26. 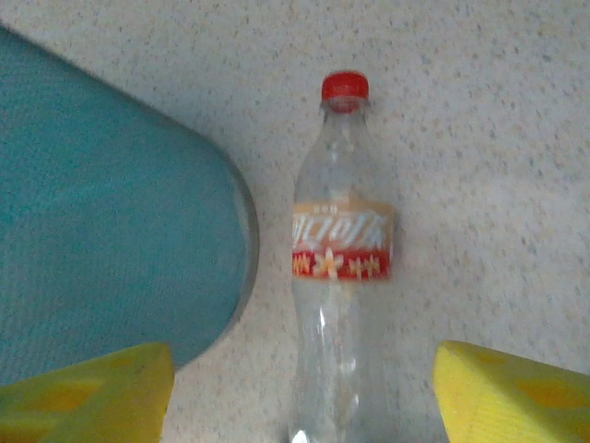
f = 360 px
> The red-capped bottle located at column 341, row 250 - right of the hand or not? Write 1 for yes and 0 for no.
1
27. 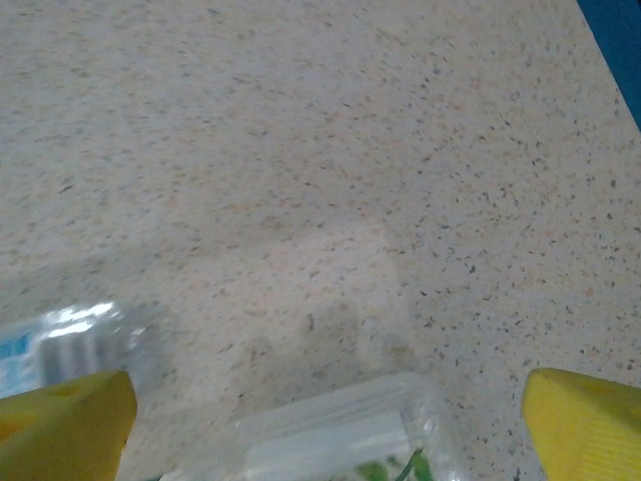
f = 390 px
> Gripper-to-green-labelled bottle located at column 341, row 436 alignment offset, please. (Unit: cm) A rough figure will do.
right: 1 centimetre, then down: 5 centimetres
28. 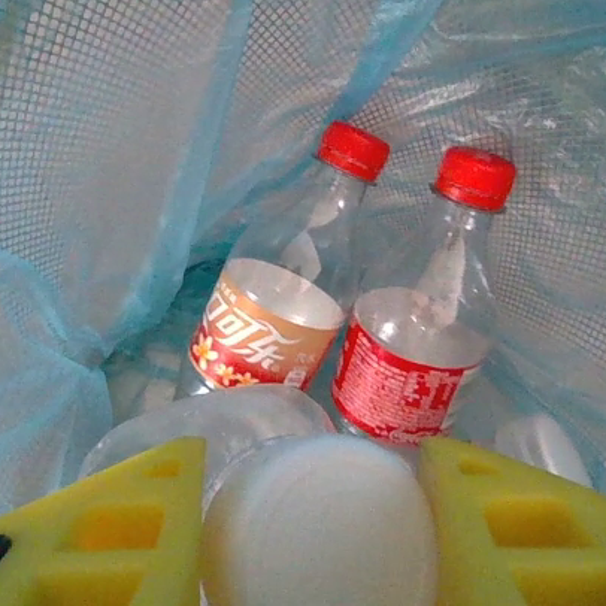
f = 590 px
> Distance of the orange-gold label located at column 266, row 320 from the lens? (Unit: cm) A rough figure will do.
25 centimetres
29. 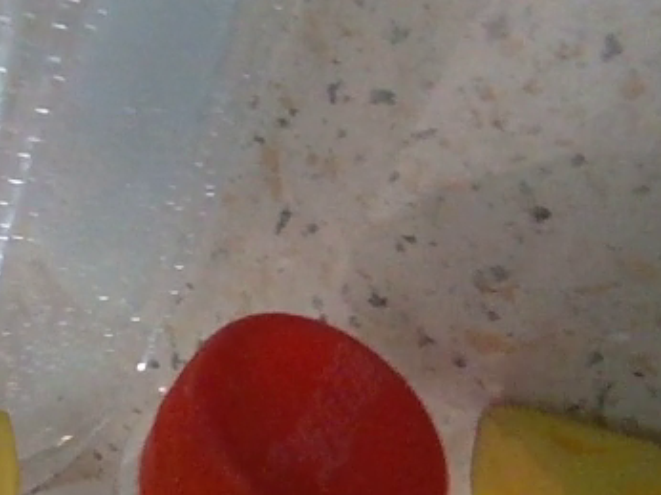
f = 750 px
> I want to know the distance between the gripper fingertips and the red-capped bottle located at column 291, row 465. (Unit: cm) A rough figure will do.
2 centimetres
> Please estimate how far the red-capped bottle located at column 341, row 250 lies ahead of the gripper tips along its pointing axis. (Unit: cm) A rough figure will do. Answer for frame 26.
10 centimetres
